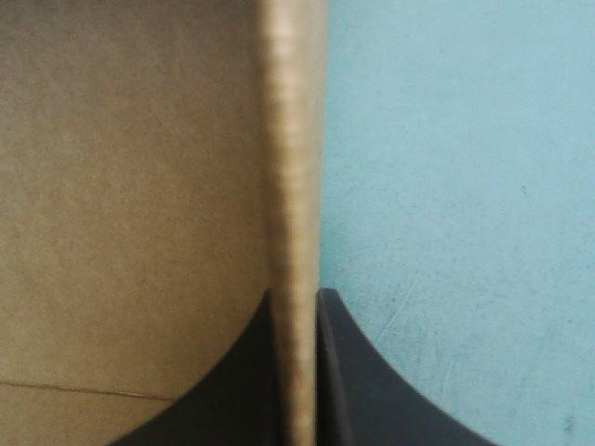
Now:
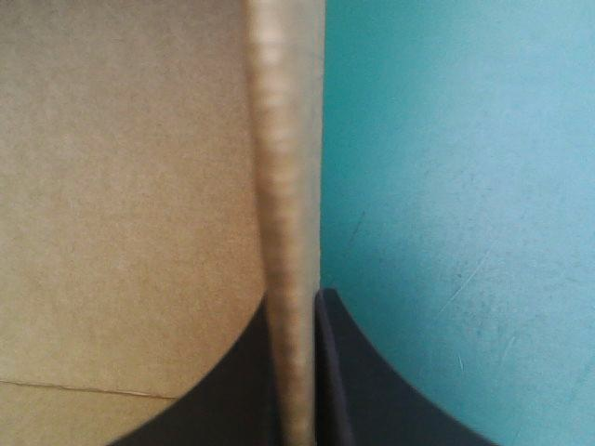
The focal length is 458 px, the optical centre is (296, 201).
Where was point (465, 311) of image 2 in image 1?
[402, 338]
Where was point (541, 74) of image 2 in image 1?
[452, 89]
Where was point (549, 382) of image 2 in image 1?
[490, 403]
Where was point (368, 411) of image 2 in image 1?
on the gripper
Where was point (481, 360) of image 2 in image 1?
[423, 390]
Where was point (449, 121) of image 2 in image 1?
[368, 135]
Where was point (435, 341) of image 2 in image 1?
hidden
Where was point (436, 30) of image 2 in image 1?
[347, 39]
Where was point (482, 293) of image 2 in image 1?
[417, 316]
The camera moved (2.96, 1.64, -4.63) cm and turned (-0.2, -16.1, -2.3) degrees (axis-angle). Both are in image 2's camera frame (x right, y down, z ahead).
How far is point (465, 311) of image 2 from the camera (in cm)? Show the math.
Same point in image 1: (402, 338)
Lens distortion: small
With the camera's turn undone = (402, 338) rotated by (0.2, 16.1, 2.3) degrees = (544, 359)
Disparity in x = 544 − 465 = 79 px
Pixels from centre = 544 − 296 = 248 px
Depth = (focal length × move right − pixels from centre × move ahead) / disparity = (458 × 2.96 − 248 × (-4.63)) / 79 = (1355.68 − (-1148.24)) / 79 = 2503.92 / 79 = 31.7 cm
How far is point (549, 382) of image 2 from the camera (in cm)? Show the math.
Same point in image 1: (490, 403)
Lens distortion: small
With the camera's turn undone = (490, 403) rotated by (0.2, 16.1, 2.3) degrees = (656, 450)
Disparity in x = 656 − 549 = 107 px
Pixels from centre = 656 − 296 = 360 px
Depth = (focal length × move right − pixels from centre × move ahead) / disparity = (458 × 2.96 − 360 × (-4.63)) / 107 = (1355.68 − (-1666.8)) / 107 = 3022.48 / 107 = 28.2 cm
